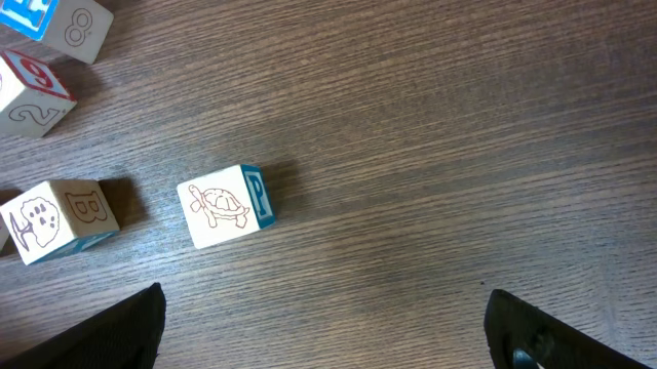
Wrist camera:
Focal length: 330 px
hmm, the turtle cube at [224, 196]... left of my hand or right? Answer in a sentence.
Relative to my fingers, the turtle cube at [224, 196] is on my left.
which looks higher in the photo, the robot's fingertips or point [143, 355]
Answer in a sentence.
The robot's fingertips are higher in the photo.
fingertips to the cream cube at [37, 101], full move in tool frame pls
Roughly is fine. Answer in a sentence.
The TCP reaches the cream cube at [37, 101] after a tool-frame translation of 14 centimetres left, 4 centimetres up and 9 centimetres forward.
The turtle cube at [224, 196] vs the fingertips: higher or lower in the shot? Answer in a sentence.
In the shot, the turtle cube at [224, 196] appears higher than the fingertips.
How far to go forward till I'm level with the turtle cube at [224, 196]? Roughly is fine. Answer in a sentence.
In the pointing direction, the distance still to close between the jaws and the turtle cube at [224, 196] is 5 centimetres.
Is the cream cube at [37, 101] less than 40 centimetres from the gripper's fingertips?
yes
